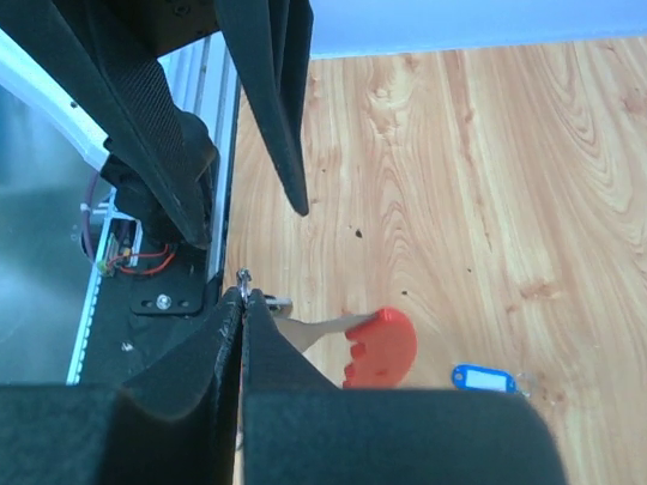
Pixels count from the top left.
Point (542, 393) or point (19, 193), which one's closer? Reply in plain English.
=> Comparing point (19, 193) and point (542, 393), the smaller distance from the camera belongs to point (542, 393).
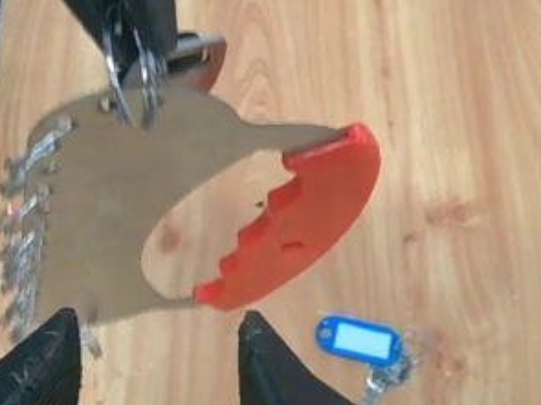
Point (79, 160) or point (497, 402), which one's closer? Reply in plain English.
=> Comparing point (497, 402) and point (79, 160), the smaller distance from the camera belongs to point (79, 160).
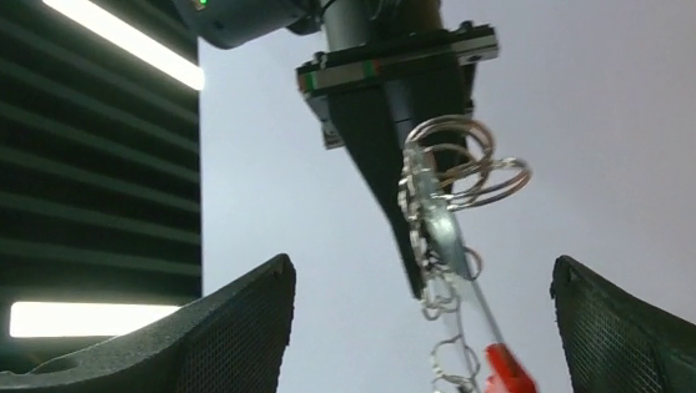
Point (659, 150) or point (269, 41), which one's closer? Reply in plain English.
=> Comparing point (269, 41) and point (659, 150), the smaller distance from the camera belongs to point (659, 150).
